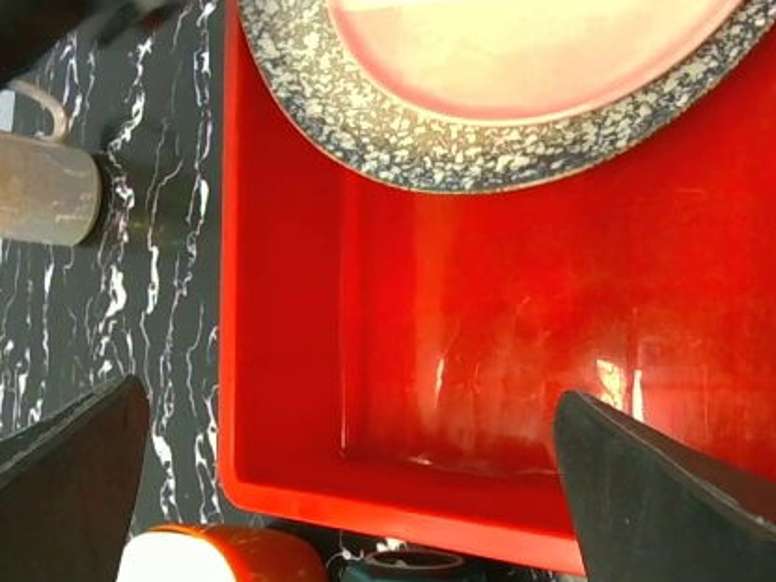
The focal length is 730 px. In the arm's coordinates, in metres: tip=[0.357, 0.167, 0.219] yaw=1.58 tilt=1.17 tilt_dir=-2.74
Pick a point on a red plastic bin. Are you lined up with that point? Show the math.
Red plastic bin: at (730, 280)
Where the gripper would land if lowered vertically: (681, 411)
Error right in the image ≈ 0.023 m
Error up in the image ≈ 0.050 m
Image right, in the arm's axes = (cos(yaw), sin(yaw)) = (cos(1.58), sin(1.58)) = (-0.009, 1.000)
Image up, in the arm's axes = (-sin(yaw), cos(yaw)) = (-1.000, -0.009)
Move = error right * image right + error up * image up = 0.023 * (-0.009, 1.000) + 0.050 * (-1.000, -0.009) = (-0.050, 0.023) m
Target = tip + move = (0.357, 0.167) + (-0.050, 0.023) = (0.307, 0.190) m
Distance to move = sqrt((-0.050)^2 + 0.023^2) = 0.055 m
Lined up (within 0.02 m)? 0.055 >= 0.02, so no
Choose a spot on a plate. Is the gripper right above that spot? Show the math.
Plate: at (448, 56)
Where the gripper would land if lowered vertically: (681, 411)
Error right in the image ≈ -0.075 m
Error up in the image ≈ 0.162 m
Image right, in the arm's axes = (cos(yaw), sin(yaw)) = (cos(1.58), sin(1.58)) = (-0.009, 1.000)
Image up, in the arm's axes = (-sin(yaw), cos(yaw)) = (-1.000, -0.009)
Move = error right * image right + error up * image up = -0.075 * (-0.009, 1.000) + 0.162 * (-1.000, -0.009) = (-0.161, -0.076) m
Target = tip + move = (0.357, 0.167) + (-0.161, -0.076) = (0.196, 0.091) m
Distance to move = sqrt((-0.161)^2 + (-0.076)^2) = 0.178 m
Lined up (within 0.02 m)? 0.178 >= 0.02, so no
